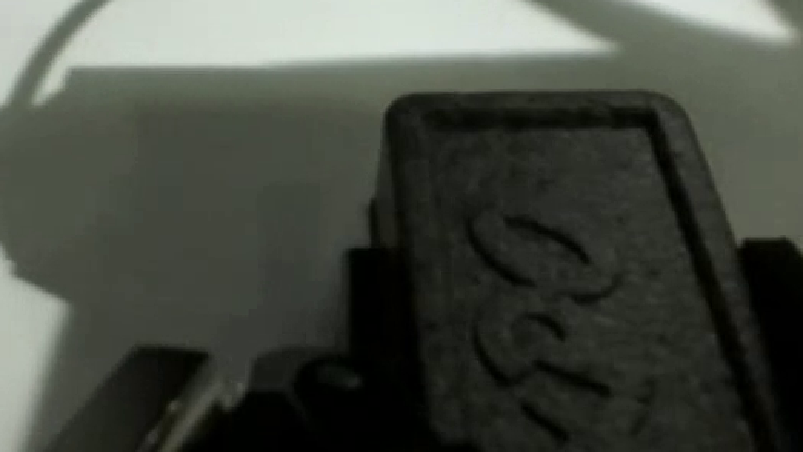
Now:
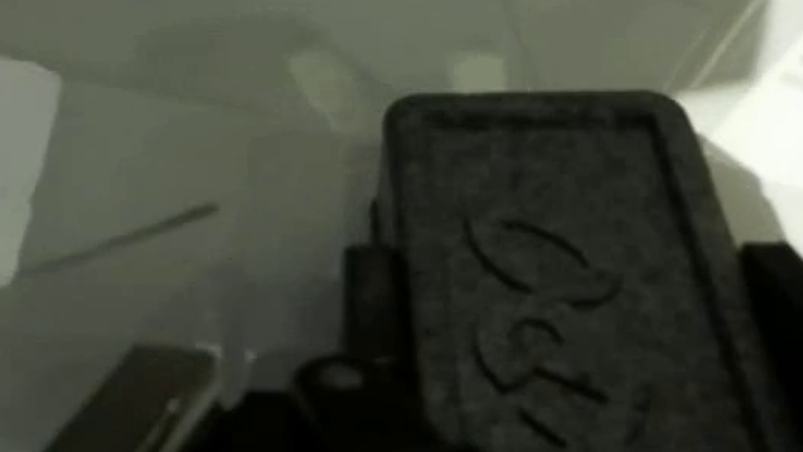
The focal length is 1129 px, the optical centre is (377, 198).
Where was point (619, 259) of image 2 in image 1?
moved
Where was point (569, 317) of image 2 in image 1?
moved
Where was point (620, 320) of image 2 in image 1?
moved
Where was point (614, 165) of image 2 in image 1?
moved
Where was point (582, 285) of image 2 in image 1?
moved
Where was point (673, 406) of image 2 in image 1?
moved
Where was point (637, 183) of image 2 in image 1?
moved
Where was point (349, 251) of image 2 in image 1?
on the gripper
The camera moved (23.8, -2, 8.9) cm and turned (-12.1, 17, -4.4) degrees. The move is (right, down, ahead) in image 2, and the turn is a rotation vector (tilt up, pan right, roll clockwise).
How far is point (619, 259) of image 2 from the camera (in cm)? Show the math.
In image 1: it moved, so can't triangulate
Estimated depth: about 15.6 cm
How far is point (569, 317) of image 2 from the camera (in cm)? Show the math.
In image 1: it moved, so can't triangulate
Estimated depth: about 14.9 cm
